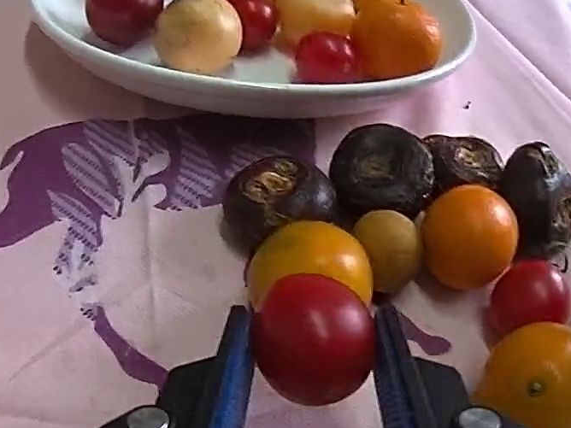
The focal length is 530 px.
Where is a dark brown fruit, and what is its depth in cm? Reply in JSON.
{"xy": [383, 165], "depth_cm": 19.6}
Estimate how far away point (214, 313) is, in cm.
16.4
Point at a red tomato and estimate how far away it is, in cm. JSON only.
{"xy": [311, 331], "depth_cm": 10.8}
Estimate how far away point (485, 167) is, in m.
0.209
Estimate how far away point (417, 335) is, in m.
0.170
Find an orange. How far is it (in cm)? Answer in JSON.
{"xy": [468, 226], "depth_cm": 17.1}
